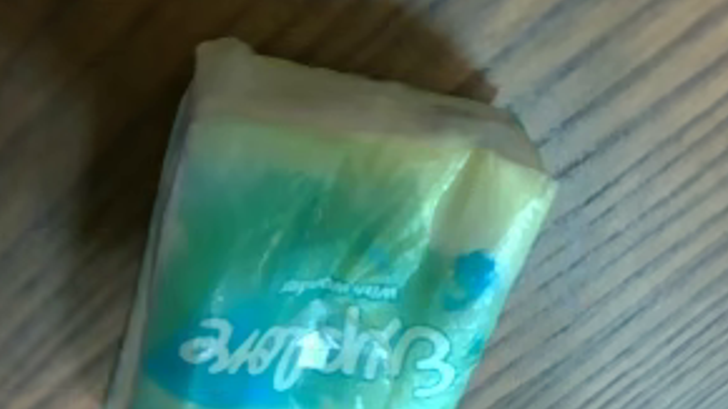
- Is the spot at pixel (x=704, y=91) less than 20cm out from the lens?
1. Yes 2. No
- 1
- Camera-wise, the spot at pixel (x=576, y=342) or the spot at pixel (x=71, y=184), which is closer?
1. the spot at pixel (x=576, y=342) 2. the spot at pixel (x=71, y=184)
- 2
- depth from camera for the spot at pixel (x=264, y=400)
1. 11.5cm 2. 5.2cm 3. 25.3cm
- 1
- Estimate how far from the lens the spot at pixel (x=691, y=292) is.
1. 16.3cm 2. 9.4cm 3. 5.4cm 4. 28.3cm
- 1
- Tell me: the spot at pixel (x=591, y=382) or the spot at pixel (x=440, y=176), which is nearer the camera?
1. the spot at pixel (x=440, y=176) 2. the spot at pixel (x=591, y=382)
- 1
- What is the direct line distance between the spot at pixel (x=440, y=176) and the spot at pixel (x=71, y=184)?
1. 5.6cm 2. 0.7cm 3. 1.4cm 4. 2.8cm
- 1
